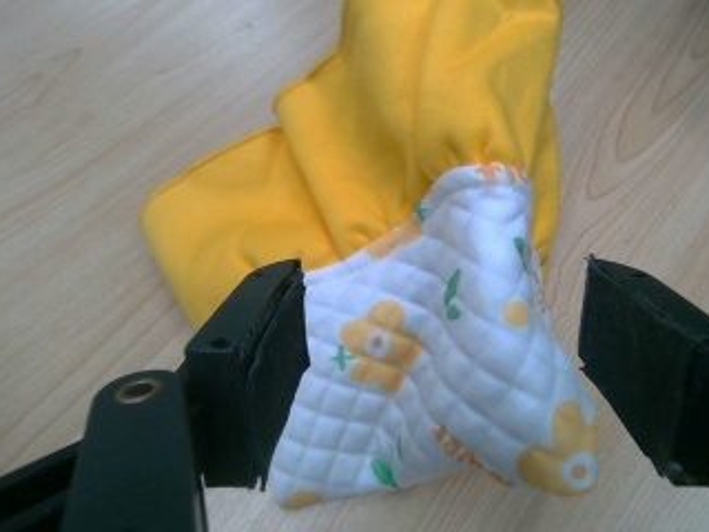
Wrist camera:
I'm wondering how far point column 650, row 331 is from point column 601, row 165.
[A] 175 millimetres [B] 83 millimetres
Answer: A
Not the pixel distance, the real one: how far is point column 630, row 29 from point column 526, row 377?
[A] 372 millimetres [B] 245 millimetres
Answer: B
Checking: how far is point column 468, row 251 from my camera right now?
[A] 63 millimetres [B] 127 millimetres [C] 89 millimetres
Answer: B
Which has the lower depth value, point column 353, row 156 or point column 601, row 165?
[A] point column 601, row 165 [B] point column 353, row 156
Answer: B
